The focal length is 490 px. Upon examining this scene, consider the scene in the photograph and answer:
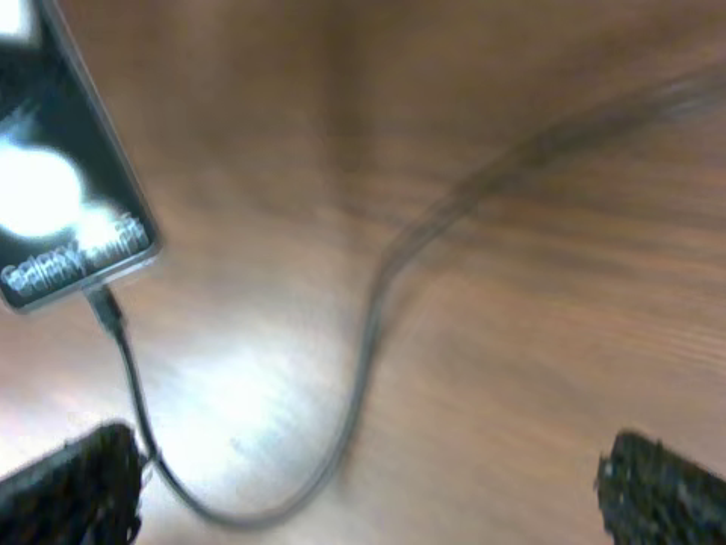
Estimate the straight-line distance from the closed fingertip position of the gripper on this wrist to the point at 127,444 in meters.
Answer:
0.047

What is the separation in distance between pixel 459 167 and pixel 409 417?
110 mm

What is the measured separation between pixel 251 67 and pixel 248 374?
16.9 centimetres

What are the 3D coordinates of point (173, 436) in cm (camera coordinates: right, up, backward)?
(-12.1, -10.5, -31.6)

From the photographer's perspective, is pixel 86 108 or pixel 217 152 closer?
pixel 86 108

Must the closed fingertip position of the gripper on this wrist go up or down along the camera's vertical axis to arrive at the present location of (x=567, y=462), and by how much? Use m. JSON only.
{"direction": "down", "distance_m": 0.036}

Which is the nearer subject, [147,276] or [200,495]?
[200,495]

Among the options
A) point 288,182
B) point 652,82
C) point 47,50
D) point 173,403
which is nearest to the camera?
point 652,82

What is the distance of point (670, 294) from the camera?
6.25 inches

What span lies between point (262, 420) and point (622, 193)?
208mm

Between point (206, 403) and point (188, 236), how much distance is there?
0.101 meters

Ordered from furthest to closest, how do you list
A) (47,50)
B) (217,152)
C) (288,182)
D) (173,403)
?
(173,403) → (217,152) → (288,182) → (47,50)

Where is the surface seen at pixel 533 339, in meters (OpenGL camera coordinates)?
(0.065, -0.026, -0.185)

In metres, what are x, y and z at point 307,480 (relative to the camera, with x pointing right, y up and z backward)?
(-0.028, -0.106, -0.251)

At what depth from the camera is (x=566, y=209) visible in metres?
0.177

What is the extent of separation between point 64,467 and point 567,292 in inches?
6.28

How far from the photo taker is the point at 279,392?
26.2cm

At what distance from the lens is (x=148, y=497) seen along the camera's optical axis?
1.091 feet

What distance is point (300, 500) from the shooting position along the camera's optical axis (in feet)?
0.835

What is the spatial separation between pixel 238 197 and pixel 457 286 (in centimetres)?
14.1

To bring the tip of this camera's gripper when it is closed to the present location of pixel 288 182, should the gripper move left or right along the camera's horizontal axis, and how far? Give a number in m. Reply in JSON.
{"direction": "left", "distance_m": 0.041}

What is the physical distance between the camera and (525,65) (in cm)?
18.5

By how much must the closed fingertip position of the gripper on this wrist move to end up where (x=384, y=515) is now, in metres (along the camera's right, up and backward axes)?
(0.008, -0.077, -0.130)

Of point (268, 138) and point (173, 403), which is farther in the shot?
point (173, 403)

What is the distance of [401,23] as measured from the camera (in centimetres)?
21.5

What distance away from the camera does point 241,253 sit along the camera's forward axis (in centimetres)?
27.7

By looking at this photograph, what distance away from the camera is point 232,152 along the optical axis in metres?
0.279
